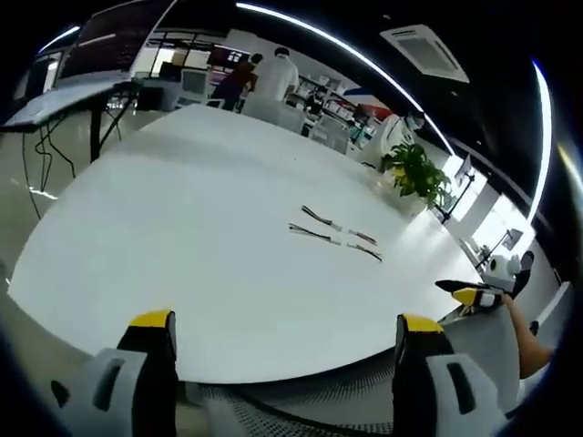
[request] From this vantage point, how far off is the spot at pixel column 234, row 236 (mm)? Number only.
[reply] 242
[request] Please report the distance between the lens and the plant at column 414, row 172. [mm] Number only.
[reply] 706
[request] How far does the spot at pixel column 212, row 217 sit from the white table at column 182, row 237 (mm)? Number only.
[reply] 58
[request] How far apart, point to point, are the plant at column 414, row 172 and the spot at pixel column 152, row 166 (mm)? Number only.
[reply] 929
